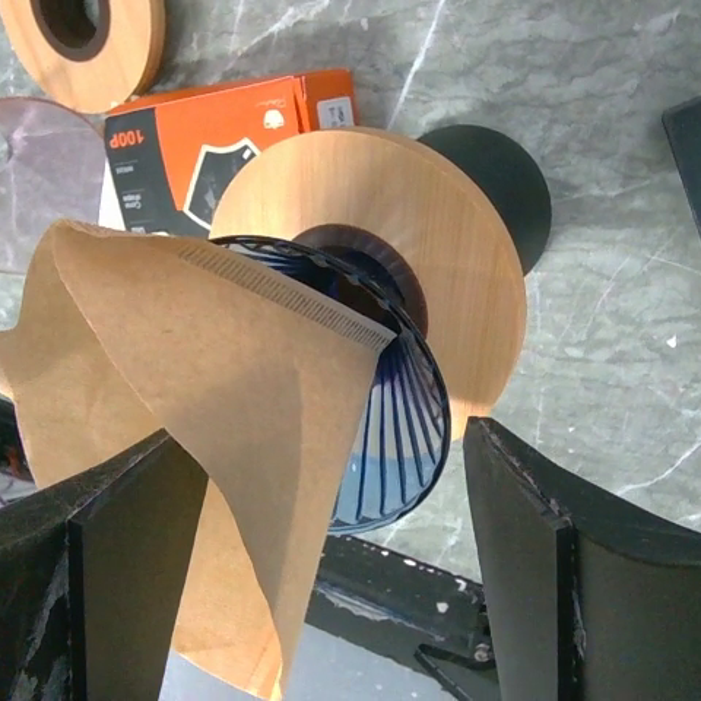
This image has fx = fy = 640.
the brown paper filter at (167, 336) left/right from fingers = 1.4 inches left
